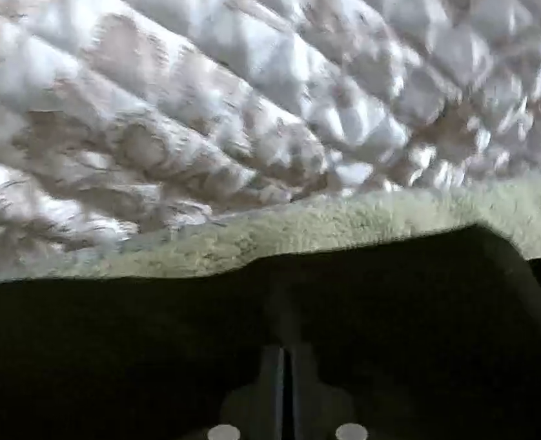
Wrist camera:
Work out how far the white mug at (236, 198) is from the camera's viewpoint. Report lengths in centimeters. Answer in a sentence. I can't see the white mug here.
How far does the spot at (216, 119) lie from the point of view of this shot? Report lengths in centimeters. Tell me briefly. Roughly 17.8 centimetres.
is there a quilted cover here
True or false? true
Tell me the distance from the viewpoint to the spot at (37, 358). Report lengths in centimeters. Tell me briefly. Somewhere near 12.3 centimetres.
